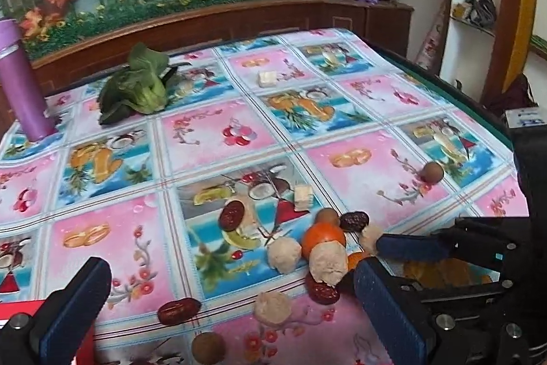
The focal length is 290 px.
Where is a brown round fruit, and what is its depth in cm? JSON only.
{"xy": [210, 348], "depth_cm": 15.9}
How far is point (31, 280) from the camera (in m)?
0.221
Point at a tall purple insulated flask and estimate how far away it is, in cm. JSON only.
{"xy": [32, 106], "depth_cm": 38.8}
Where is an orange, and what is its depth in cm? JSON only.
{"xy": [319, 232], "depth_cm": 20.2}
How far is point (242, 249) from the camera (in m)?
0.235
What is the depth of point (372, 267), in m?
0.096
